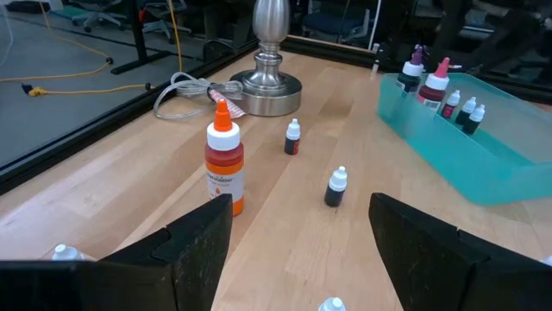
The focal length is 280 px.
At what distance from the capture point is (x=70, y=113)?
6.826 feet

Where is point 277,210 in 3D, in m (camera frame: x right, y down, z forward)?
(-0.001, 0.055, 0.297)

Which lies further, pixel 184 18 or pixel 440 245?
pixel 184 18

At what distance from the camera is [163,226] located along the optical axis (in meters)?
0.268

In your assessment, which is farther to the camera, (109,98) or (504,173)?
(109,98)

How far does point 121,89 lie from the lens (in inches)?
95.76

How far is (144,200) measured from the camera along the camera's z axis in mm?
291

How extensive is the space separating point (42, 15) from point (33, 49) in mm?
1186

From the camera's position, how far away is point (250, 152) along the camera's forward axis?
376mm

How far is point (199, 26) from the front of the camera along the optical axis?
357.1 cm

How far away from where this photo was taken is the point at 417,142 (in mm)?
406

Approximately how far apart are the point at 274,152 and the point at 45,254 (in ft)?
0.846

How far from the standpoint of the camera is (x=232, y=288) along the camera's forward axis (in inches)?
8.87

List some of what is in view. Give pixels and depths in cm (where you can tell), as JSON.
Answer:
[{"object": "grey cord", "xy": [194, 86]}, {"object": "pink-topped bottle", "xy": [435, 82], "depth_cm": 38.3}, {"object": "teal tray", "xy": [483, 164], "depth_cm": 30.4}]

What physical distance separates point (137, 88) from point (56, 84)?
27.69 inches

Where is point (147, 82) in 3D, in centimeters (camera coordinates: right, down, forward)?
(-125.1, -72.6, 264.4)

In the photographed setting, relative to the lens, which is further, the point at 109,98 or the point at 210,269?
the point at 109,98

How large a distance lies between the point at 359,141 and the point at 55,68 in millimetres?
3356
